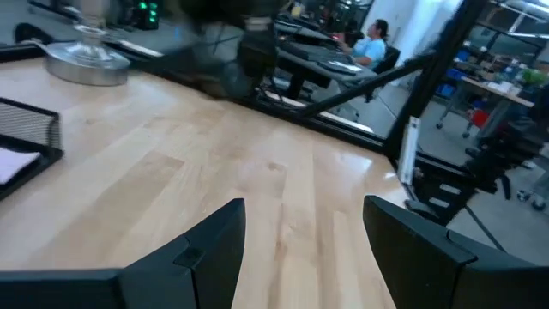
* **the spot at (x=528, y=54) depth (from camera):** 3763 mm
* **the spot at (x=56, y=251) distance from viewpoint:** 215 mm
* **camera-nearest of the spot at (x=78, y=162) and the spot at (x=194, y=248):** the spot at (x=194, y=248)
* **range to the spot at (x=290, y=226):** 333 mm
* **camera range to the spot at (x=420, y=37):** 4083 mm
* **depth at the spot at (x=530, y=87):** 3442 mm
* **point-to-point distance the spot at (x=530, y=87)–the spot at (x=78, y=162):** 4708 mm
